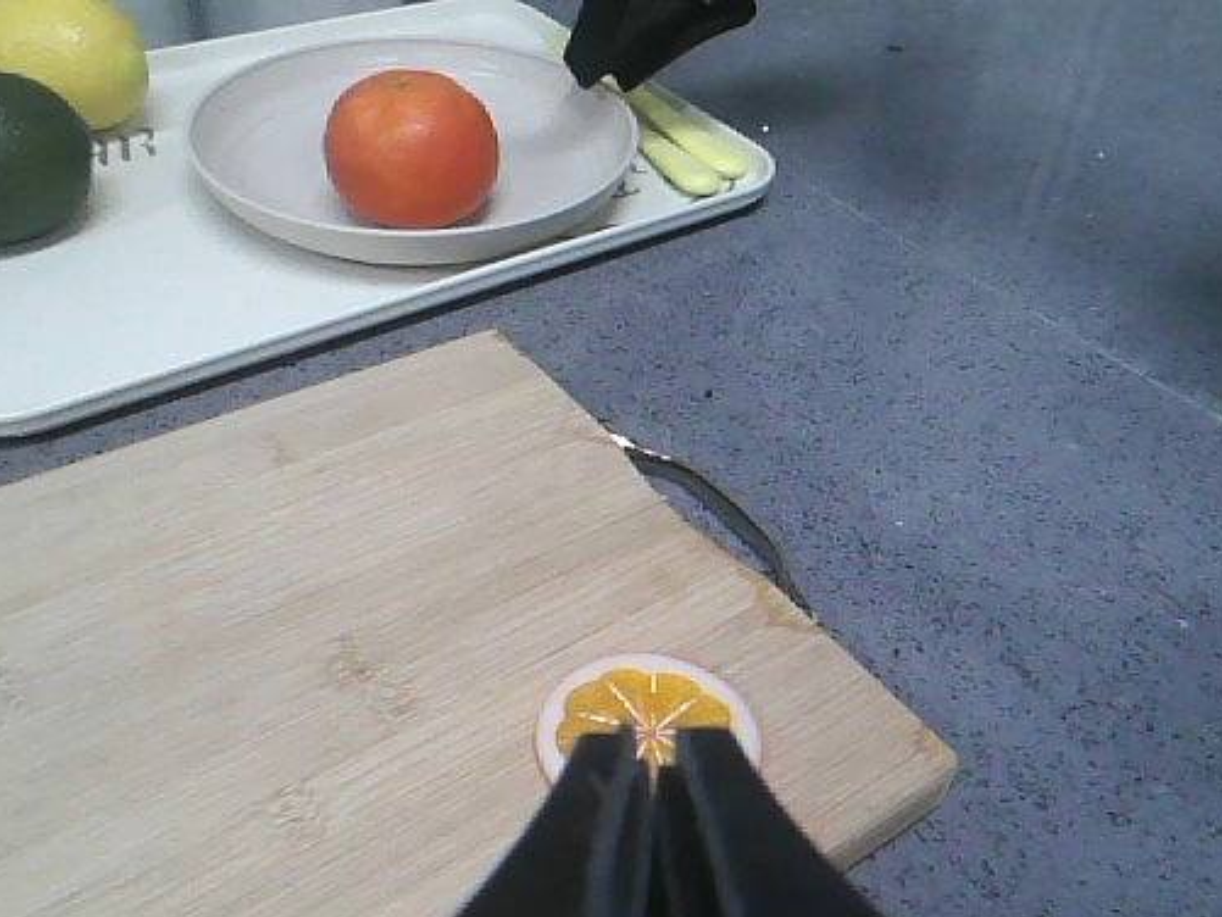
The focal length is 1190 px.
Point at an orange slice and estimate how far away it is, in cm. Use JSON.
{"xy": [654, 693], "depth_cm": 31.9}
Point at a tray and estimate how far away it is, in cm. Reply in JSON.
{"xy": [167, 293], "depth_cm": 47.5}
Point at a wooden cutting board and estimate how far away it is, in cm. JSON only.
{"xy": [215, 676], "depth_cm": 32.3}
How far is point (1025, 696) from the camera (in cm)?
35.0
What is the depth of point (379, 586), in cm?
34.9
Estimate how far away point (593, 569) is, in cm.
35.7
